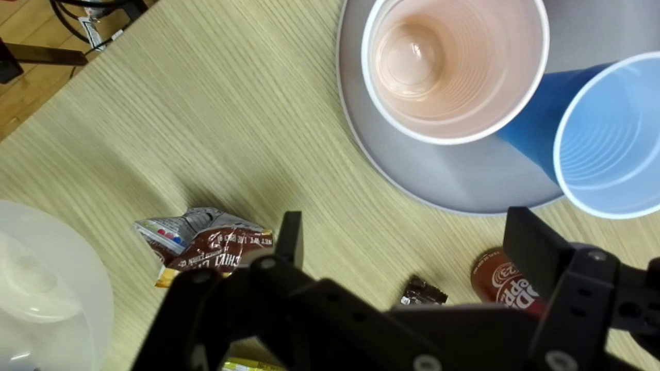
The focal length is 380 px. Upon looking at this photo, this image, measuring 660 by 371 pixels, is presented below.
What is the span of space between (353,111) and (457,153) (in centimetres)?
9.7

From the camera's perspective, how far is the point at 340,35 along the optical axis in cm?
29.4

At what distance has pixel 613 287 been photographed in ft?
0.315

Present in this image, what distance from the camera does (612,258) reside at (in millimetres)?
115

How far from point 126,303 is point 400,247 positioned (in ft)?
0.874

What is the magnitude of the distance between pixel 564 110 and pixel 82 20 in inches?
45.34

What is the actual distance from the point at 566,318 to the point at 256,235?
0.738 feet

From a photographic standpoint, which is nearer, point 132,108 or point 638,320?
point 638,320

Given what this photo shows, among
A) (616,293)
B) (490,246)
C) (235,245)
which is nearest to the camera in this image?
(616,293)

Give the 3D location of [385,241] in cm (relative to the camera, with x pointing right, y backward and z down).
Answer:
(4.9, -35.1, 5.2)

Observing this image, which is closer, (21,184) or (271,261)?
(271,261)

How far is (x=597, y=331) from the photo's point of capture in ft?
0.261

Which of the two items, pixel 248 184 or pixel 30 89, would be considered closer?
pixel 248 184

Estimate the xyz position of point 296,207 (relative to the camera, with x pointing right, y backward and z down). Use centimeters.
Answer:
(-3.2, -33.9, 2.0)

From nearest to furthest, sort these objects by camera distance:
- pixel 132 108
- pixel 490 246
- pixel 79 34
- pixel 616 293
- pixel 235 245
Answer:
pixel 616 293, pixel 235 245, pixel 132 108, pixel 490 246, pixel 79 34

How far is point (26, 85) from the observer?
106.0cm

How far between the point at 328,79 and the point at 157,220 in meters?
0.173

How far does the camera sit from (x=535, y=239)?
0.446ft

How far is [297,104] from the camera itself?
312mm

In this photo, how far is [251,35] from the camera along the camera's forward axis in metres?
0.295

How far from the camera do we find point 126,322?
1.205 ft

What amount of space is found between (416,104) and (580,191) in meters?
0.131

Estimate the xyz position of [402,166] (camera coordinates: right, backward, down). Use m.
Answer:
(0.060, -0.326, -0.017)
